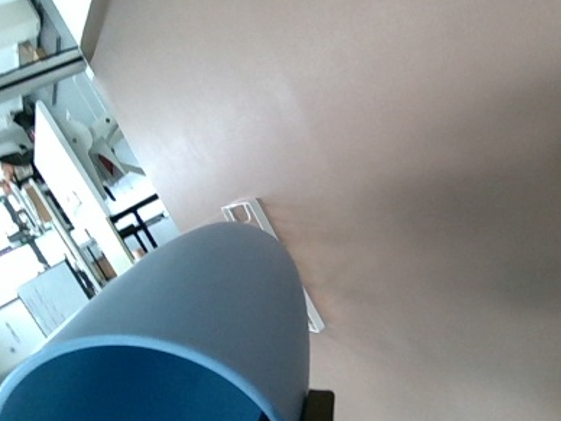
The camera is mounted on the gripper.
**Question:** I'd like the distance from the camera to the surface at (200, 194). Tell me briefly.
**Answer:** I'd say 1.017 m.

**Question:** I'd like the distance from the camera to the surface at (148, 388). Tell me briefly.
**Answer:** I'd say 0.198 m.

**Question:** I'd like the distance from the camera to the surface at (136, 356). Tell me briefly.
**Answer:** I'd say 0.200 m.

